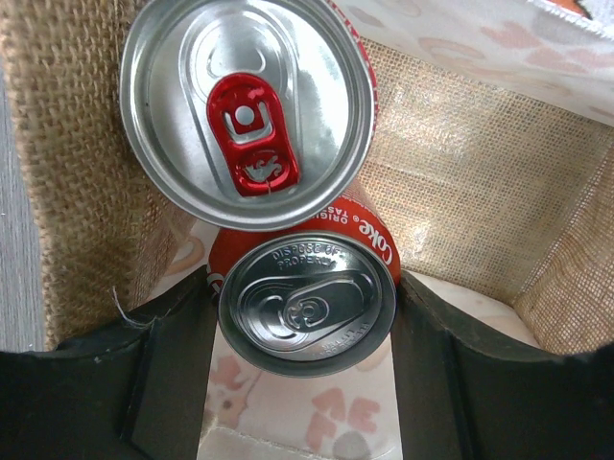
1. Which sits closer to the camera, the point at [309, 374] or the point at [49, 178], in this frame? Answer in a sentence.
It looks like the point at [49, 178] is nearer.
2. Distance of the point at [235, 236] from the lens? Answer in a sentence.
It's 109 millimetres away.
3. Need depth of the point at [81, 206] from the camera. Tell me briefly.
Around 76 millimetres.
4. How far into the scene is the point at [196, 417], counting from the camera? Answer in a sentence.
It's roughly 114 millimetres from the lens.
